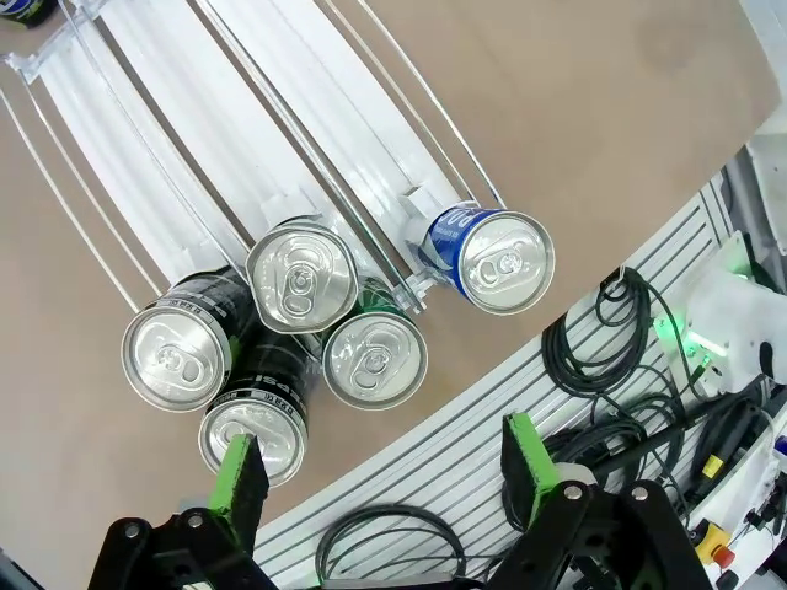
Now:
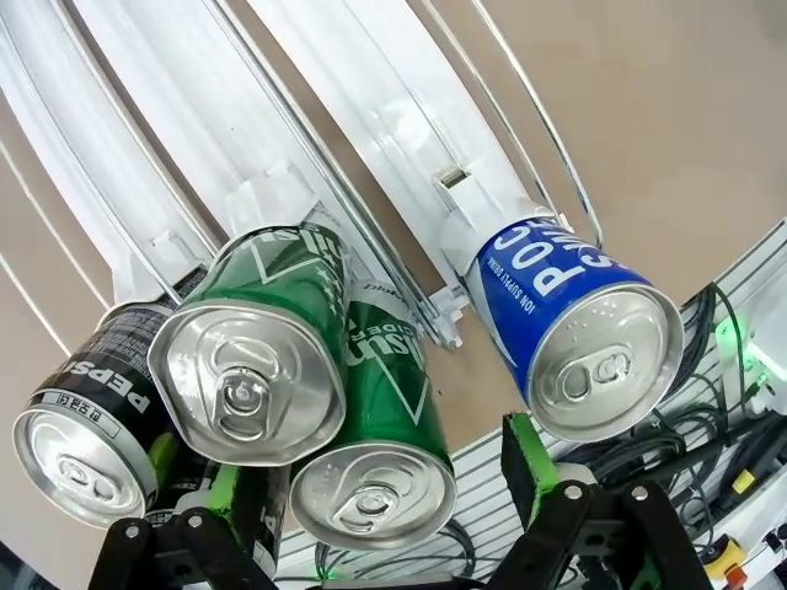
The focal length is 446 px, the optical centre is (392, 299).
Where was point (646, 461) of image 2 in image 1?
[610, 448]
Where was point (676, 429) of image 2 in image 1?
[635, 417]
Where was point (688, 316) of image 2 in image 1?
[624, 312]
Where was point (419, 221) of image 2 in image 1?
[390, 226]
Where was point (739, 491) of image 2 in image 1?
[710, 475]
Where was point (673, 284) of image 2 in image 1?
[589, 266]
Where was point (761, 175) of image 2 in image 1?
[655, 174]
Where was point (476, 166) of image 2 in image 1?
[425, 183]
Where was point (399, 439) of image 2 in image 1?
[388, 313]
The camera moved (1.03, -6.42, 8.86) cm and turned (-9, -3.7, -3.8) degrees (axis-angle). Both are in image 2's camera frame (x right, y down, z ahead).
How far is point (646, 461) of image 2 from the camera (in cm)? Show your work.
Same point in image 1: (610, 448)
Lens distortion: too large to triangulate
Depth ≈ 49.9 cm
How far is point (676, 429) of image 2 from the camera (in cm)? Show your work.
Same point in image 1: (635, 417)
Lens distortion: too large to triangulate
Depth ≈ 49.7 cm
